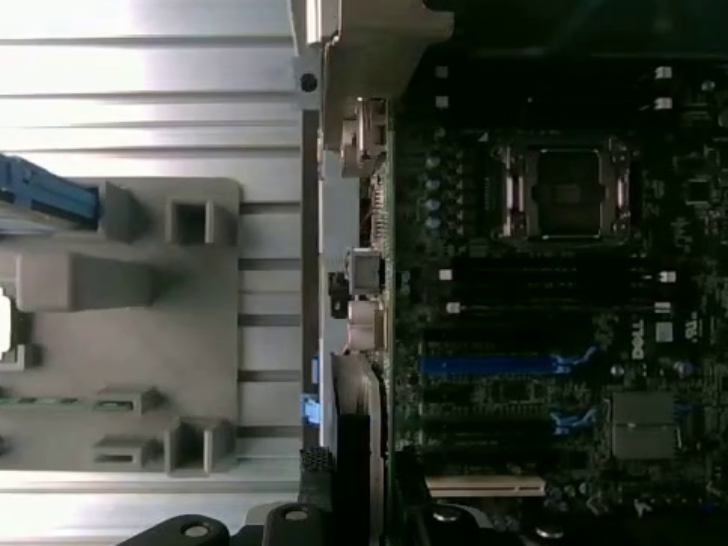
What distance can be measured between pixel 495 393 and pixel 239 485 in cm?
19.2

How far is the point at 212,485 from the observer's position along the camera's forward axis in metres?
0.415

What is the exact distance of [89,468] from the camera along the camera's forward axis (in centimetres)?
38.5

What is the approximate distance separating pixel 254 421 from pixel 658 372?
0.926 ft

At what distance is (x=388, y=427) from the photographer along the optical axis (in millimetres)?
140

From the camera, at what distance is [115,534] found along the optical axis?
409mm

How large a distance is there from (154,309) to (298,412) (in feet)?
0.414

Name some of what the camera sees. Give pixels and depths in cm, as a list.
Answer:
- gpu (358, 500): 13.5 cm

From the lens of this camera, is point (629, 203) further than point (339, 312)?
Yes

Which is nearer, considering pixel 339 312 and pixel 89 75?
pixel 339 312

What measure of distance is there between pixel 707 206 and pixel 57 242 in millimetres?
453

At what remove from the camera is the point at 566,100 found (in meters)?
0.412

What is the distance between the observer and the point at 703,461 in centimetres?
41.2

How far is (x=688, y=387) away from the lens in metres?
0.413

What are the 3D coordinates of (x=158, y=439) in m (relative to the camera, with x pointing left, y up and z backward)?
(0.145, -0.118, -0.407)

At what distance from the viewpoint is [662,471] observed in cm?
41.1

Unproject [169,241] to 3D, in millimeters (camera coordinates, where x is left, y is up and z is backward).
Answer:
(125, 20, -375)
